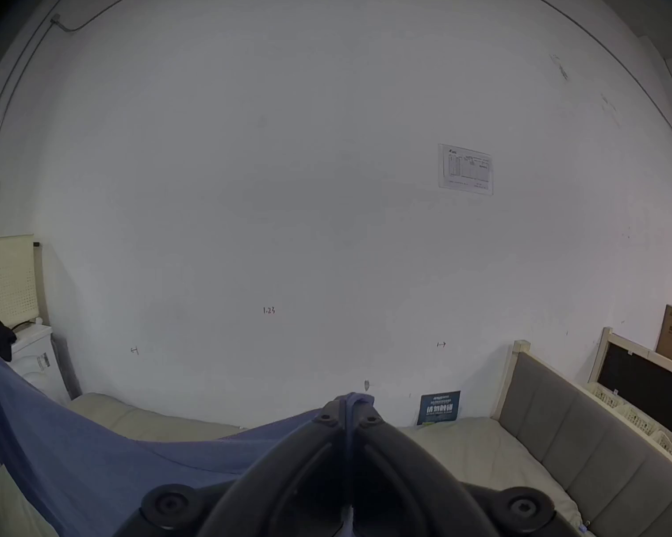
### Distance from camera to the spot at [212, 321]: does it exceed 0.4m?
yes

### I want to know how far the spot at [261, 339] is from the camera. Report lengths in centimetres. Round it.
81

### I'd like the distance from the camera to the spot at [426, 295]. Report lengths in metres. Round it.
0.81

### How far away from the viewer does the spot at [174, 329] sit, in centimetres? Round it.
80

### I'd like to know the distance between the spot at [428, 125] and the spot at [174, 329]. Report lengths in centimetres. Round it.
117

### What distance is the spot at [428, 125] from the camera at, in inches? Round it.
30

